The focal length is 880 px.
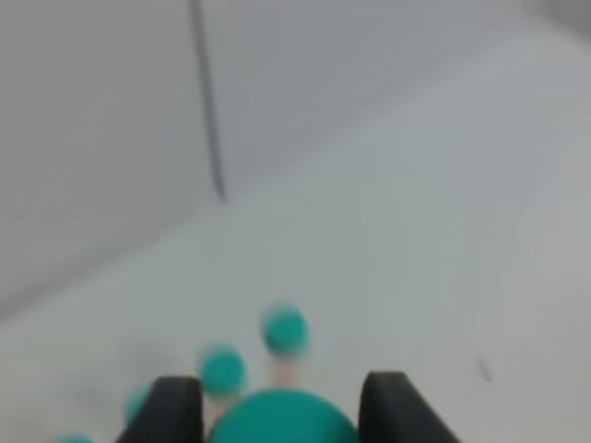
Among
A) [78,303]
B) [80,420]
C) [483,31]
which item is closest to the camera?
[80,420]

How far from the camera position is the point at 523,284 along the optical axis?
0.571m

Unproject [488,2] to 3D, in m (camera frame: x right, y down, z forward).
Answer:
(0.157, -0.180, 0.736)

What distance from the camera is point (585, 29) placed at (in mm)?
880

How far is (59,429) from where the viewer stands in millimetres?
491

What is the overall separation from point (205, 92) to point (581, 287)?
0.269m

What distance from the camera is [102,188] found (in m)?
0.551

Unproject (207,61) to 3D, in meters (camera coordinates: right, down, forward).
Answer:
(-0.055, -0.100, 0.553)

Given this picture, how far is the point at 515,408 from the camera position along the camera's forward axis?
50.3 centimetres

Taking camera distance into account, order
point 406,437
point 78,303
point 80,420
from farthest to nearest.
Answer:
point 78,303 > point 80,420 > point 406,437

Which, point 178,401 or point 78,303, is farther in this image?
point 78,303

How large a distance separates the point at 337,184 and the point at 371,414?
53.7cm

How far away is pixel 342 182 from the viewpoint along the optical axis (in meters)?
0.647

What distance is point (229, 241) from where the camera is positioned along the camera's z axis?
60.3cm

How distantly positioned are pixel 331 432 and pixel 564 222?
0.533 meters

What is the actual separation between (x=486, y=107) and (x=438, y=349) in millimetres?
256

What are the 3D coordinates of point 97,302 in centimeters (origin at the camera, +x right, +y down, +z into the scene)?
(-12.7, 5.2, 56.2)

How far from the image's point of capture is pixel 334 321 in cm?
54.9

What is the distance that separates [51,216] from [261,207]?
15.5 cm

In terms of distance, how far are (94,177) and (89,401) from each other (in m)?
0.136

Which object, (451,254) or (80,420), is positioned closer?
(80,420)

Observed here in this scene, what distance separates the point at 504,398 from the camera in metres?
0.508

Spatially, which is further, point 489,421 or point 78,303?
point 78,303
